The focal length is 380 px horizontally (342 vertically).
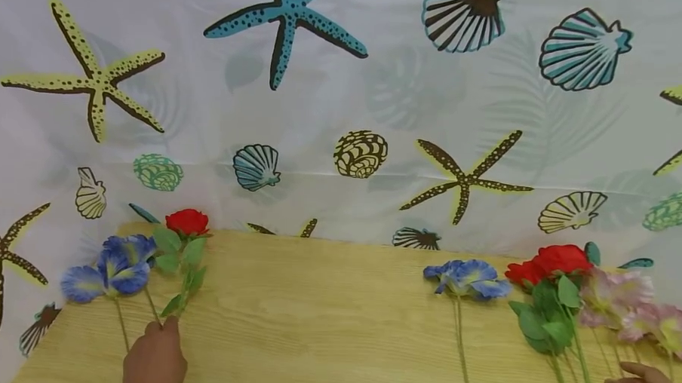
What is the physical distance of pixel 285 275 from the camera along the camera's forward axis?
67.5cm

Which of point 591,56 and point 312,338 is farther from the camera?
point 312,338

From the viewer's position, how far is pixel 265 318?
0.595 metres

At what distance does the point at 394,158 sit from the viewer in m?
0.609

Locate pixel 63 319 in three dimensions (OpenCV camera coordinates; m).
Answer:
(-0.444, 0.226, 0.553)

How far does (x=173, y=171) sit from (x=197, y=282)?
216 millimetres

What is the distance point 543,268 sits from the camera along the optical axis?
2.122ft

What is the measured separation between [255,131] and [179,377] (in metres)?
0.392

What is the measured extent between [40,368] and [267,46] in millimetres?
590

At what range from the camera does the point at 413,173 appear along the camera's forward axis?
626 millimetres

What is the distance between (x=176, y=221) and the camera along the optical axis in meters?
0.636

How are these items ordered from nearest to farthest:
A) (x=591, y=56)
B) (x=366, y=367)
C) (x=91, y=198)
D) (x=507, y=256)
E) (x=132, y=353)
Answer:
1. (x=132, y=353)
2. (x=591, y=56)
3. (x=366, y=367)
4. (x=91, y=198)
5. (x=507, y=256)

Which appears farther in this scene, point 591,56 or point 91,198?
point 91,198

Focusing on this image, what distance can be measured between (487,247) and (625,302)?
0.701 feet

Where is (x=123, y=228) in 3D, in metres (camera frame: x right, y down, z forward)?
(-0.442, 0.083, 0.727)

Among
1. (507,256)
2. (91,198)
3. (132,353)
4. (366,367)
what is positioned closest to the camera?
(132,353)

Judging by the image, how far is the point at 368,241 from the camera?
0.756m

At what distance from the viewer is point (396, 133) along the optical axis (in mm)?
576

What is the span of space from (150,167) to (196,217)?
124 mm

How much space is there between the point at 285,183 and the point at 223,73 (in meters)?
0.221

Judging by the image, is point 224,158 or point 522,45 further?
point 224,158

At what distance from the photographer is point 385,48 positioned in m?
0.486

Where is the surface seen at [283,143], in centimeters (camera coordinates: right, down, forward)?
(-9.0, -8.2, 59.0)
